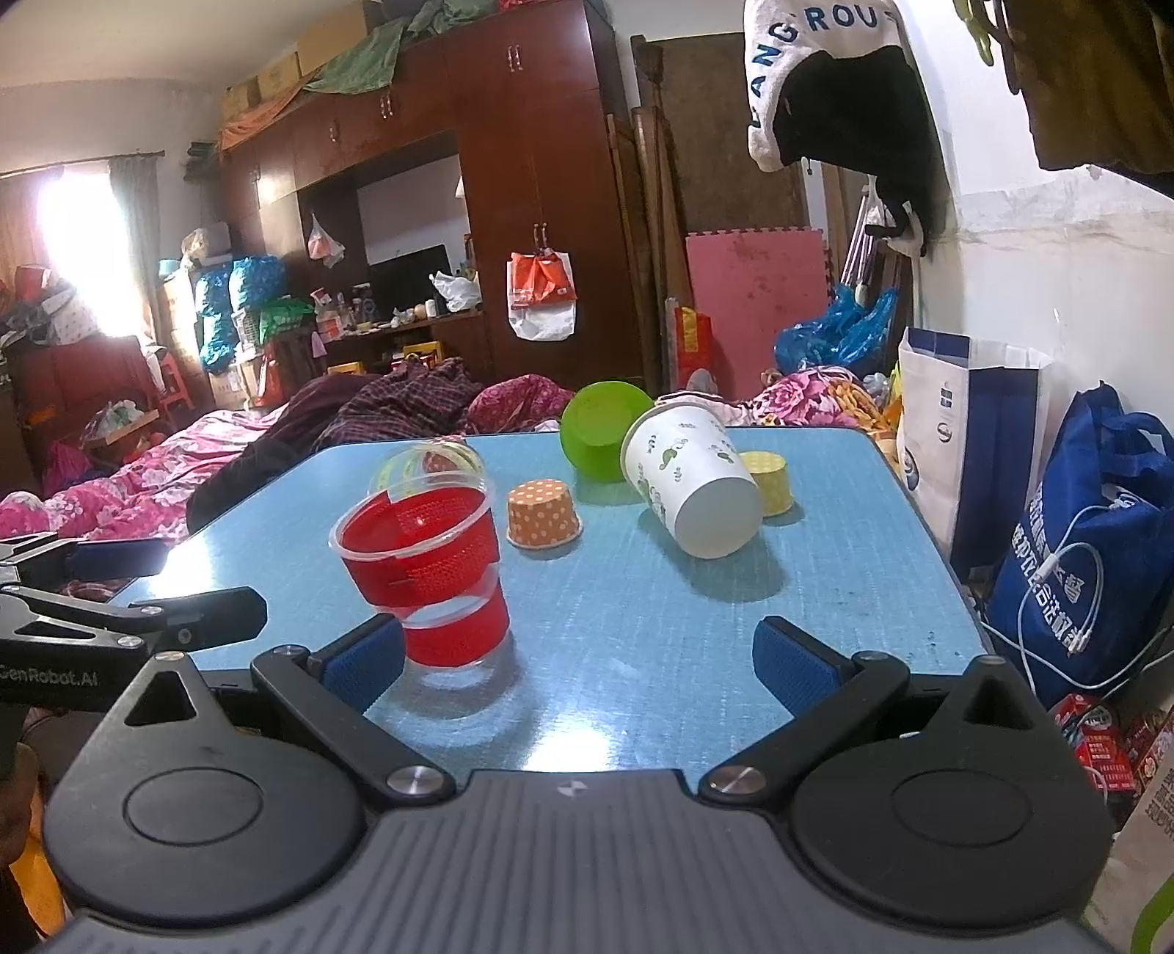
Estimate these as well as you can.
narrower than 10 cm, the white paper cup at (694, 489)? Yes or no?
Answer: Yes
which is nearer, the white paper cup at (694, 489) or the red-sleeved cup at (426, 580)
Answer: The red-sleeved cup is closest.
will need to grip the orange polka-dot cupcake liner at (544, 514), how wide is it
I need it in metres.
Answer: I'd estimate 0.041 m.
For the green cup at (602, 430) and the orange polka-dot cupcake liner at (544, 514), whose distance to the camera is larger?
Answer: The green cup, I'd say.
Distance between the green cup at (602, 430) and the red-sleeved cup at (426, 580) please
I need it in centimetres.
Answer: They're about 21.0 cm apart.
